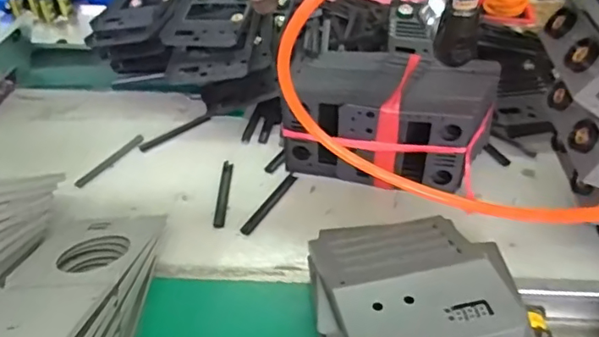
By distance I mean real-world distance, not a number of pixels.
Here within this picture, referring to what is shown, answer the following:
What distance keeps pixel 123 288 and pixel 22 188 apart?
21.1 cm

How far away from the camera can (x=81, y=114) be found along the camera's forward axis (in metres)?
1.032

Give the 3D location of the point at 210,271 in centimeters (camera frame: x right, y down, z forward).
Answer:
(-12.2, 14.1, 74.3)

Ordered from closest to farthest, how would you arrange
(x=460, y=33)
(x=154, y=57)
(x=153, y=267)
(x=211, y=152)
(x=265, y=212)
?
1. (x=460, y=33)
2. (x=153, y=267)
3. (x=265, y=212)
4. (x=211, y=152)
5. (x=154, y=57)

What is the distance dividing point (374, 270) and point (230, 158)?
1.366ft

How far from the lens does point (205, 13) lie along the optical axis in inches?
43.91

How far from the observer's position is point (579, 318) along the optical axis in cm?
70.8

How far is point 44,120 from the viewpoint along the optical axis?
1.013 metres

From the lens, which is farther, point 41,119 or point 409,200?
point 41,119

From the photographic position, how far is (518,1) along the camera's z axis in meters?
1.009

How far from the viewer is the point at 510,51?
1.059 meters

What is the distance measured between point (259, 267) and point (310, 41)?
569 millimetres

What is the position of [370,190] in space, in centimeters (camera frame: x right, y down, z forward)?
(11.2, 3.4, 85.8)

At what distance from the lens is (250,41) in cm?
102.7

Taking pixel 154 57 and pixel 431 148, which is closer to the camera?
pixel 431 148

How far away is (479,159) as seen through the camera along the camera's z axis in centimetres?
91.8

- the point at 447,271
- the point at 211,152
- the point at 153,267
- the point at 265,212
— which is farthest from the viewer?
the point at 211,152

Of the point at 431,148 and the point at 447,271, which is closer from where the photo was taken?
the point at 447,271

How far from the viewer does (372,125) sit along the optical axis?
2.615ft

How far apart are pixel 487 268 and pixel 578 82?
240mm

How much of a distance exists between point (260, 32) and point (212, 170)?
31.7 centimetres

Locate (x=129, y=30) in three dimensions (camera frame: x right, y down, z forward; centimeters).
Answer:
(-33.6, -27.2, 107.4)

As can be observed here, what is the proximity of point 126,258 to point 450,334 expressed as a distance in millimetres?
378
